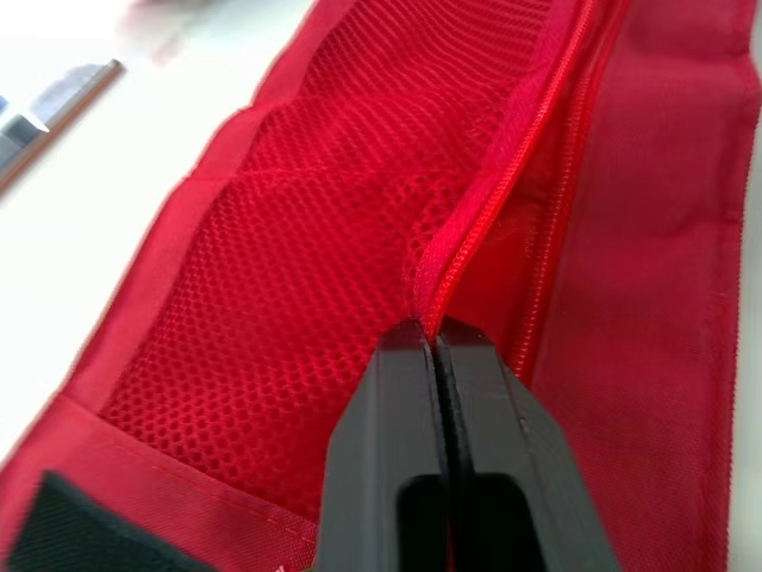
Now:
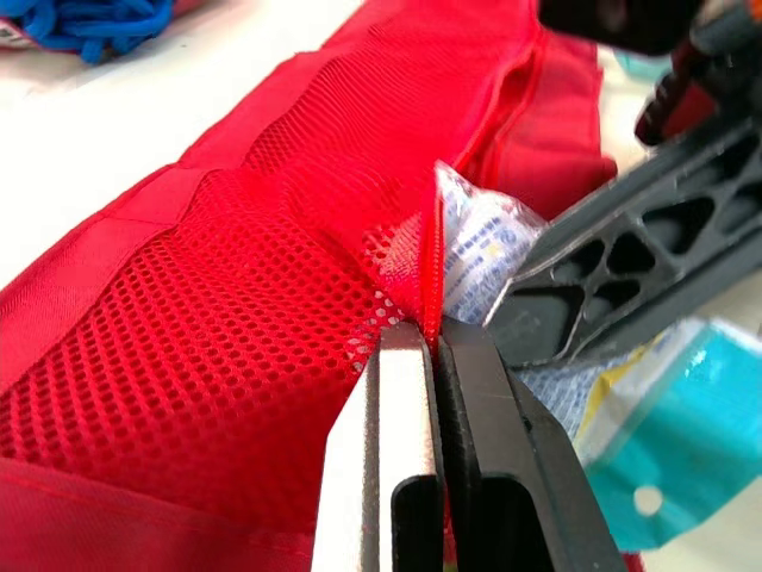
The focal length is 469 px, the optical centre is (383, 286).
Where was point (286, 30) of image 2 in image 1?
out of view
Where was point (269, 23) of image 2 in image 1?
out of view
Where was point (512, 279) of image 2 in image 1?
moved
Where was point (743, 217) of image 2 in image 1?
out of view
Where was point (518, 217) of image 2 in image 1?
moved
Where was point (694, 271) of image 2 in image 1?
out of view
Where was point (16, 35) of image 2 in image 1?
out of view
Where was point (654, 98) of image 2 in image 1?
out of view
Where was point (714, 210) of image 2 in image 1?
out of view
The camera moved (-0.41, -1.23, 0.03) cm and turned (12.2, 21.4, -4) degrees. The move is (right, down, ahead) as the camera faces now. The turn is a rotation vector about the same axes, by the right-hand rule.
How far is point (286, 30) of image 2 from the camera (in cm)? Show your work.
In image 1: out of view, so can't triangulate
Depth ≈ 33.9 cm
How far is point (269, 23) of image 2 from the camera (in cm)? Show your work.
In image 1: out of view, so can't triangulate
Depth ≈ 35.4 cm
